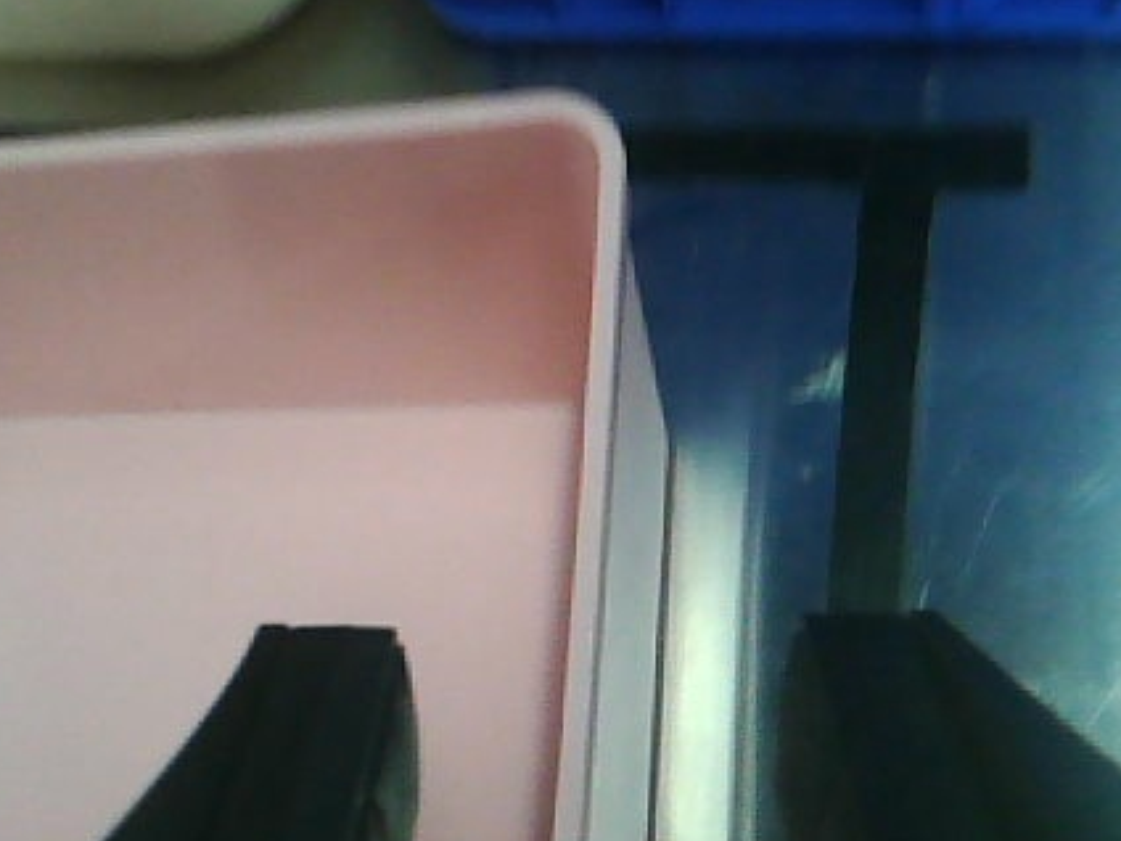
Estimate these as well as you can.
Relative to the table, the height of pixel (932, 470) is 0.0 cm.
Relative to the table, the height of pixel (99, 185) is 9.7 cm.
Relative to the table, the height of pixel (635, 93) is 0.0 cm.
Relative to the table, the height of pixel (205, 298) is 5.7 cm.
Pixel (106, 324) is 4.9 cm above the table.
